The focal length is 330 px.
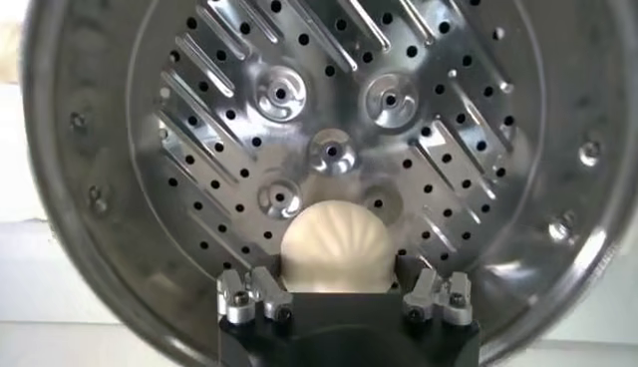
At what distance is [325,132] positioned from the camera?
218 millimetres

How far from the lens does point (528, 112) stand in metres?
0.208

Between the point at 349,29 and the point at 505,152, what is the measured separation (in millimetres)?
131

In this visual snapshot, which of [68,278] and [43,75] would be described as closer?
[43,75]

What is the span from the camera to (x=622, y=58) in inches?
5.93

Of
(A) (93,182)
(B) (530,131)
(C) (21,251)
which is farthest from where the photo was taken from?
(C) (21,251)

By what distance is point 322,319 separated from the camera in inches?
5.72

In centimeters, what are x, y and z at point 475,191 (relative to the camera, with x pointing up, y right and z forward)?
(-0.5, 10.7, 22.9)

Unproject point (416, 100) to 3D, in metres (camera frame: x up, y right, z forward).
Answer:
(0.055, 0.060, 0.210)

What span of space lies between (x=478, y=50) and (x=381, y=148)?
8.4cm

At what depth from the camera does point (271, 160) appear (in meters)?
0.226

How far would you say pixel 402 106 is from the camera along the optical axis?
21.2 centimetres

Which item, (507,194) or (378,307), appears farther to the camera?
(507,194)

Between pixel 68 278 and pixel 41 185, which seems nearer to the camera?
pixel 41 185

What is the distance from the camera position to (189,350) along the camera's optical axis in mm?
195

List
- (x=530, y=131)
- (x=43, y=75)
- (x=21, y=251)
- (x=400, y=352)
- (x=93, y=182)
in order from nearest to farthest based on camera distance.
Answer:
(x=400, y=352), (x=43, y=75), (x=93, y=182), (x=530, y=131), (x=21, y=251)

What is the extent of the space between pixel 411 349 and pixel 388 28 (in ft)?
0.572

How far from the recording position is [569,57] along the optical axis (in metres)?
0.176

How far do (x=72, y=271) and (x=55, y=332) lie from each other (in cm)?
9.6

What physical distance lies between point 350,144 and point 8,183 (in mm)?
435

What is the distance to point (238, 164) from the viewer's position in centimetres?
22.9

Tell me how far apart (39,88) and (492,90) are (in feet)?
0.816

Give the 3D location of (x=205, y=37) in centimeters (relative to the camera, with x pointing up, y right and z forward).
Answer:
(9.1, -7.3, 20.1)
